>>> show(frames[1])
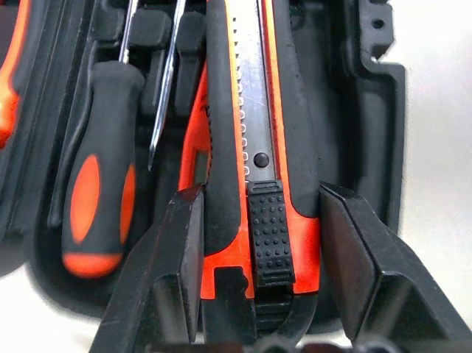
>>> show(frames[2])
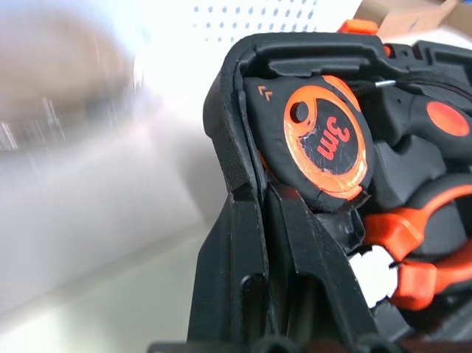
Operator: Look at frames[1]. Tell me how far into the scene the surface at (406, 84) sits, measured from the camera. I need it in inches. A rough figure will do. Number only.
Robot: 4
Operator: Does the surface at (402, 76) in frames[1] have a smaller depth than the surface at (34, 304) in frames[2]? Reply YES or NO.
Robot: YES.
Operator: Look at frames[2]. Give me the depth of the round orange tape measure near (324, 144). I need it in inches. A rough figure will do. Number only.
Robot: 4
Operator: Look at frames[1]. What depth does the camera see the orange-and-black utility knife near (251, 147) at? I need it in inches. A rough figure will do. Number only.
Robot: 4
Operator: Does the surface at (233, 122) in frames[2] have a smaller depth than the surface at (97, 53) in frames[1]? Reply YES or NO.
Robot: YES.
